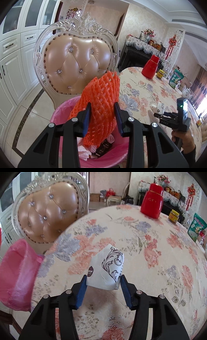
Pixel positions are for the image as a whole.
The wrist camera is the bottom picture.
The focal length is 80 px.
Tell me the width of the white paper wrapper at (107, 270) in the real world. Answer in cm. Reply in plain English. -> The span of the white paper wrapper at (107, 270) from edge to edge is 4.2cm.
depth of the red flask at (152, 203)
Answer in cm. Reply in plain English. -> The scene depth at the red flask at (152, 203) is 31.9cm.
